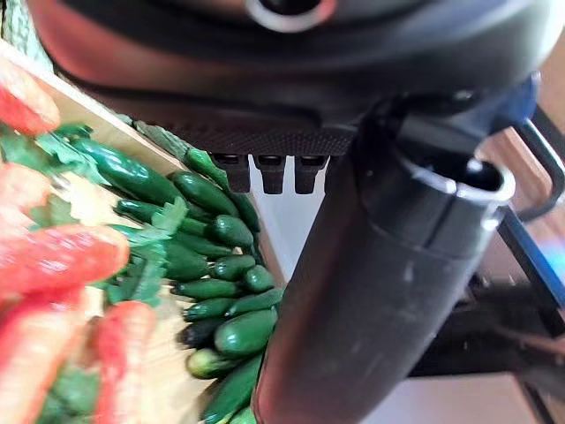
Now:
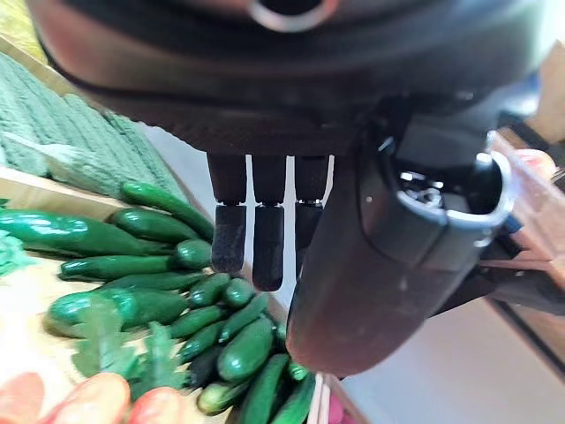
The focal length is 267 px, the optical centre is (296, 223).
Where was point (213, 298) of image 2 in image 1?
[234, 275]
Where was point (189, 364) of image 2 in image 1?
[192, 323]
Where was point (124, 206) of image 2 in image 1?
[185, 169]
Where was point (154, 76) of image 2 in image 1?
on the gripper
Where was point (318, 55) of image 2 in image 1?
on the gripper
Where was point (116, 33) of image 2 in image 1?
on the gripper
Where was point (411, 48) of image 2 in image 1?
on the gripper
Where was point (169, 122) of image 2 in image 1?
on the gripper
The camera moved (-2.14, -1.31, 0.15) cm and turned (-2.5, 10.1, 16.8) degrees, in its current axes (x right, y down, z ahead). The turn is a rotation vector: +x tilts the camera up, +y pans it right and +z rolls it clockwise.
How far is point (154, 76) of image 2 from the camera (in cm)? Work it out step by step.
Match in image 1: it moves with the camera, so can't triangulate
Depth by eye ≈ 4.6 cm
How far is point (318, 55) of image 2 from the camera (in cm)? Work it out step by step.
Match in image 1: it moves with the camera, so can't triangulate
Depth by eye ≈ 4.2 cm
